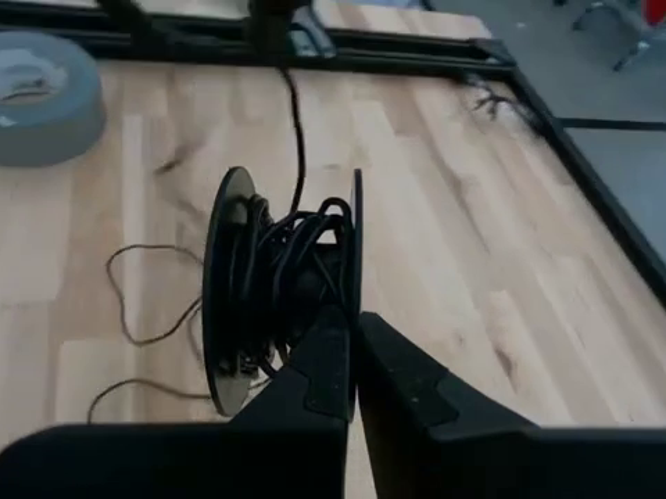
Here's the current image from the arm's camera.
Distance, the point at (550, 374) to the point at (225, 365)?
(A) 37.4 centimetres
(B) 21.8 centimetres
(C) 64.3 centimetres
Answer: A
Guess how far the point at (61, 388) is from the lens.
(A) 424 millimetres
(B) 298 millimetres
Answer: B
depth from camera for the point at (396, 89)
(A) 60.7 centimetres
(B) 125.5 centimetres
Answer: A
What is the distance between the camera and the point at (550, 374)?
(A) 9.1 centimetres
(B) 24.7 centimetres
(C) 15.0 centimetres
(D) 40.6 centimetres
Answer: D
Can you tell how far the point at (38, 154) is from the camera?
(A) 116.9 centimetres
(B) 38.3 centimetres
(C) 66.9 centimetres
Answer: B
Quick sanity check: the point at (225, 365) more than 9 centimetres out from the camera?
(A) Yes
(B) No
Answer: A
